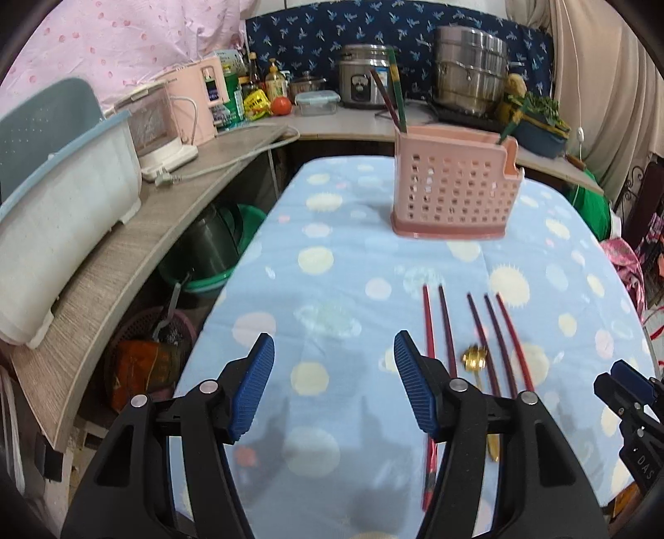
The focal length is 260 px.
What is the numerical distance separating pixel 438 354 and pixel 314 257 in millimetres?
192

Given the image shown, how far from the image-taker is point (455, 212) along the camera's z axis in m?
0.31

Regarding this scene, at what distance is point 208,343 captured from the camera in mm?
249

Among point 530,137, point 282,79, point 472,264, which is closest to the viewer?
point 472,264

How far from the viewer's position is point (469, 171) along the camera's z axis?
26.4cm

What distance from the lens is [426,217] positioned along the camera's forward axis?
327 millimetres

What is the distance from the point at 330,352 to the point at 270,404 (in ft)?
0.25

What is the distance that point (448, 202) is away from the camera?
0.30 meters

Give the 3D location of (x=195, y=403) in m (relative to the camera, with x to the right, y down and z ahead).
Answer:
(-0.043, 0.043, 0.064)

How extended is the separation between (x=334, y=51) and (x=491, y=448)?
134.7 centimetres

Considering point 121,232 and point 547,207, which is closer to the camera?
point 121,232

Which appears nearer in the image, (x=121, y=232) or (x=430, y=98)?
(x=121, y=232)

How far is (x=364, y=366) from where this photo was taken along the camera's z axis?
225 millimetres

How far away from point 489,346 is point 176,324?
594mm

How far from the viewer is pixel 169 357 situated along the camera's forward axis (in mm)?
414

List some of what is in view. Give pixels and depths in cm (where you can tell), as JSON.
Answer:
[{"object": "spoon", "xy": [474, 357], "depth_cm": 20.8}, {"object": "kettle", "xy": [153, 124], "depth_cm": 48.0}, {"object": "counter", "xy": [332, 124], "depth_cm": 66.6}, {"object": "white dish bin", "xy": [62, 207]}, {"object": "blue spotted tablecloth", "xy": [332, 231], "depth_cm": 36.7}]

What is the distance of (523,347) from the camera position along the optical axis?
0.696 ft

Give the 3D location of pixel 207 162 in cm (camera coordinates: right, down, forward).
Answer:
(-26.1, -22.1, 45.3)
